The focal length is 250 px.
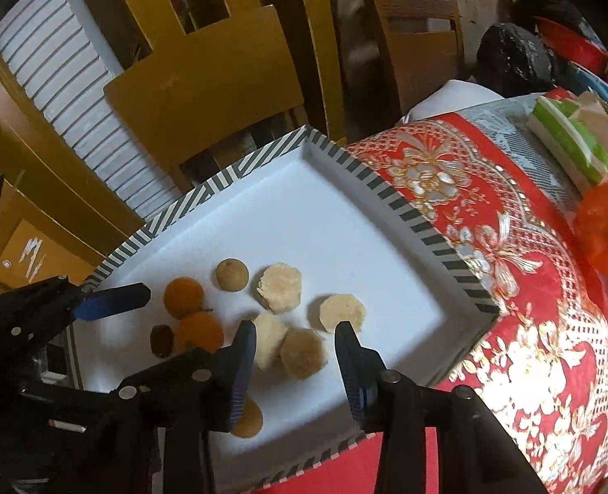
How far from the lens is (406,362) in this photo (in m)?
0.15

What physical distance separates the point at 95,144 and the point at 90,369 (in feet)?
1.67

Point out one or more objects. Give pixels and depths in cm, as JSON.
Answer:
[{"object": "tan chunk", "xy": [303, 353], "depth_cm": 14.3}]

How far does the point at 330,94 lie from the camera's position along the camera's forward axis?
637 millimetres

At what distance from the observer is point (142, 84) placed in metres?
0.35

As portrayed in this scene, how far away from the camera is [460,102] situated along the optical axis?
0.50 meters

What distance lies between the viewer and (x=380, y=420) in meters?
0.06

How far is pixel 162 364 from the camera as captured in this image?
3.85 inches

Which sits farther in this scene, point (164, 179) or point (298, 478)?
point (164, 179)

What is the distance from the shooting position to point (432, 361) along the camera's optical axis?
0.461 feet

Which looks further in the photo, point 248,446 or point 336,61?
point 336,61

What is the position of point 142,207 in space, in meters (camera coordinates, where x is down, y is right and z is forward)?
(-0.120, -0.459, 0.611)

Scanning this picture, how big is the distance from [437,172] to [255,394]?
0.25 meters

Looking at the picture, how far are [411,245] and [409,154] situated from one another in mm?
117

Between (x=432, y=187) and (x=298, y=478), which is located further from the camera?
(x=432, y=187)

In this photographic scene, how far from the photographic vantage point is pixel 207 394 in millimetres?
67

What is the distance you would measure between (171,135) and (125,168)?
0.17 meters

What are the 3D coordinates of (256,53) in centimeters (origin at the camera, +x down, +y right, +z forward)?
(-41.5, -9.4, 41.6)
